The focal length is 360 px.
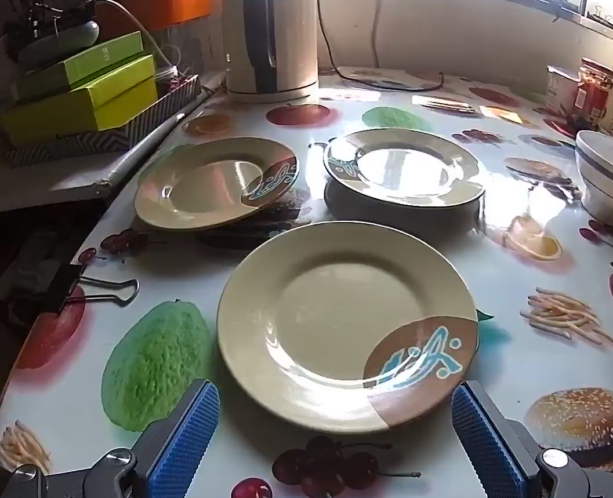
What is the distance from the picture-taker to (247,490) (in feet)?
0.44

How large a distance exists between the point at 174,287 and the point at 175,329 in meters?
0.04

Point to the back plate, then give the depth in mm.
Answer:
(404, 167), 326 mm

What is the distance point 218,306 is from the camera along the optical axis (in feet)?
0.65

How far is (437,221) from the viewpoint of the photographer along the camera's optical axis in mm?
267

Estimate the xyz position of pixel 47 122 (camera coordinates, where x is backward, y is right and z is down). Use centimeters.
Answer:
(-41.0, -39.1, -20.4)

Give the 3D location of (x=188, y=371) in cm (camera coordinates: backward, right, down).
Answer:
(-18.3, -6.7, 6.7)

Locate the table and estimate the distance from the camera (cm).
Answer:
[62, 400], 16.7 cm

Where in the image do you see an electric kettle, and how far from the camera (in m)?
(271,18), 0.367 m

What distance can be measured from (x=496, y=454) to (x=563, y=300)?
190 millimetres

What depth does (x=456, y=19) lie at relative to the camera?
58.1cm

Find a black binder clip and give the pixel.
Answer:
[94,289]

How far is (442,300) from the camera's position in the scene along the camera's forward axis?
0.20 meters

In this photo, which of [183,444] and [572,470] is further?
[183,444]

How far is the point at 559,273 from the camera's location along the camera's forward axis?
0.721ft

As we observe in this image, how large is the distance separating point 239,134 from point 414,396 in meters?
0.35

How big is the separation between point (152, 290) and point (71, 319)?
0.07 meters

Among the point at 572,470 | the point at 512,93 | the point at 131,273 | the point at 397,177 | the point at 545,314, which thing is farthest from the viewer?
the point at 512,93

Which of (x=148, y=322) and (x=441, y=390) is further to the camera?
(x=148, y=322)

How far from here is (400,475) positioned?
0.440ft

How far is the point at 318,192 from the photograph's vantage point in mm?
302
